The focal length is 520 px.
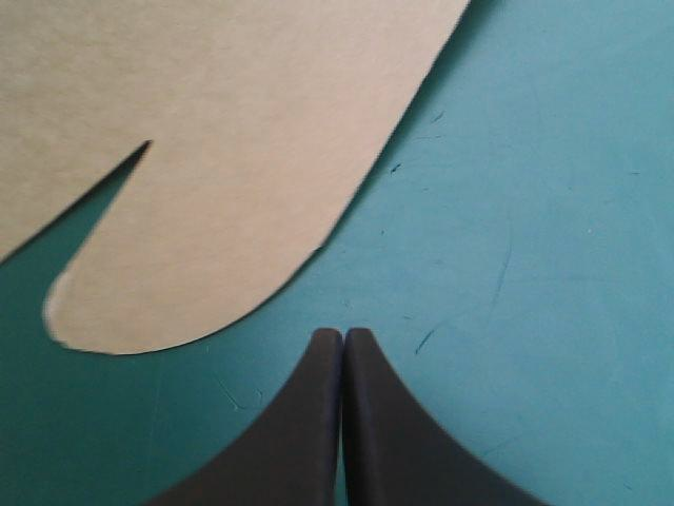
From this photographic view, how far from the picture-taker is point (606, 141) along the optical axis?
9.08 inches

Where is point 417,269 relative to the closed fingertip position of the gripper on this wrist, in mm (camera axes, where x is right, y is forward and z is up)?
(33, 97, 15)

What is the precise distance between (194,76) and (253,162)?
6.0 centimetres

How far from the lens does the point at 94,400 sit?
0.214 m

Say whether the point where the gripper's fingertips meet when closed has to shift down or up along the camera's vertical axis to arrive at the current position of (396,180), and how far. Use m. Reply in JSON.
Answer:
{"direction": "up", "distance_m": 0.054}

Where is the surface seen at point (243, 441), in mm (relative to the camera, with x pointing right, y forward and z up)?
(-13, 74, -30)

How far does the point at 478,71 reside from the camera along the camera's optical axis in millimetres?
250

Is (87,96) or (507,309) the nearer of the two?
(507,309)

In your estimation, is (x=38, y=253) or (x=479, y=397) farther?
(x=38, y=253)

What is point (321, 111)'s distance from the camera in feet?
0.819

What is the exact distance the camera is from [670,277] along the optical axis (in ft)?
0.683

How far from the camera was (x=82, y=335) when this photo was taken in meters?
0.224

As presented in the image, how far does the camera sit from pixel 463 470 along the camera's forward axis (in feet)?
0.221

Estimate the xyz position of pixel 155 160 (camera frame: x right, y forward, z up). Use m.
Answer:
(-0.086, 0.250, 0.032)

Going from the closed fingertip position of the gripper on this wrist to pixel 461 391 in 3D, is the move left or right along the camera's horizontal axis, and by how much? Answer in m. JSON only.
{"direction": "right", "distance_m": 0.047}

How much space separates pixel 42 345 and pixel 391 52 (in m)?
0.208

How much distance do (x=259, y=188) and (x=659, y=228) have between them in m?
0.170

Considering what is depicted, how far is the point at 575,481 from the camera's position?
18.7 centimetres

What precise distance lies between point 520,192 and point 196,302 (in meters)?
0.148

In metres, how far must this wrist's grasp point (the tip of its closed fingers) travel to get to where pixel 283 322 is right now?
0.098

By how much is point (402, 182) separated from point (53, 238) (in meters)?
0.163

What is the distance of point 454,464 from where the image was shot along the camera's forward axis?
0.227 ft

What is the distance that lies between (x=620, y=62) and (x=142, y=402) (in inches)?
10.16

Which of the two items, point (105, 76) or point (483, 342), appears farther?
point (105, 76)

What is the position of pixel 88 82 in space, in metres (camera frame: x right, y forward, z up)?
(-0.127, 0.269, 0.075)
